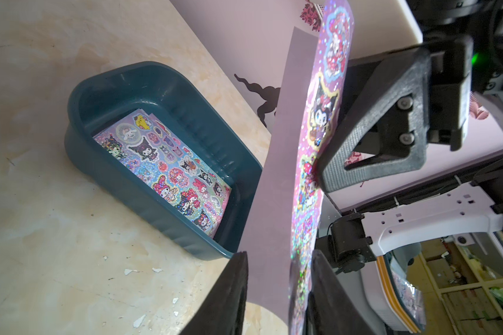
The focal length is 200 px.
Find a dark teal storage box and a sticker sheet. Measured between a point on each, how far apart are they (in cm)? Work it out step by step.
Dark teal storage box: at (146, 86), depth ≈ 26.4 cm
Sticker sheet: at (138, 140), depth ≈ 24.5 cm
Gap across the image ≈ 6.9 cm
Depth gap = 26.4 − 24.5 = 1.9 cm
Distance = √(gap across the image² + depth gap²) = √(6.9² + 1.9²) = 7.2 cm
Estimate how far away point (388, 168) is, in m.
0.117
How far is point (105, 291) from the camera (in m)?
0.175
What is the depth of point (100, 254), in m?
0.182
